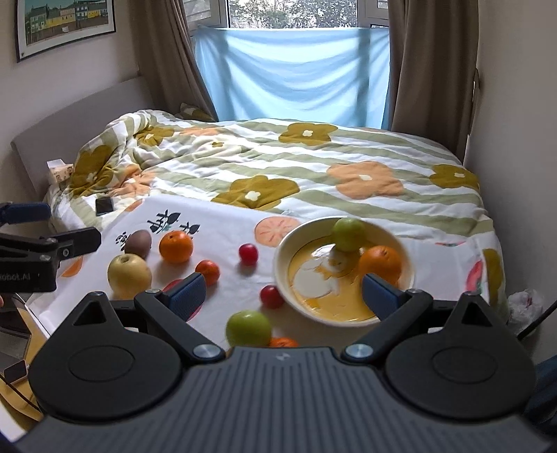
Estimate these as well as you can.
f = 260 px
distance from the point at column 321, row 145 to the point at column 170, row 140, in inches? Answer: 31 in
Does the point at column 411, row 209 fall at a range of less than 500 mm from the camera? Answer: no
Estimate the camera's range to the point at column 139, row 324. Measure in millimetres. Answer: 79 mm
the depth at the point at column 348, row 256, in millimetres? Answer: 388 mm
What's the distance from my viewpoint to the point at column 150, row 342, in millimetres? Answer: 55 mm
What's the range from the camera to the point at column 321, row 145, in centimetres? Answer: 115 cm
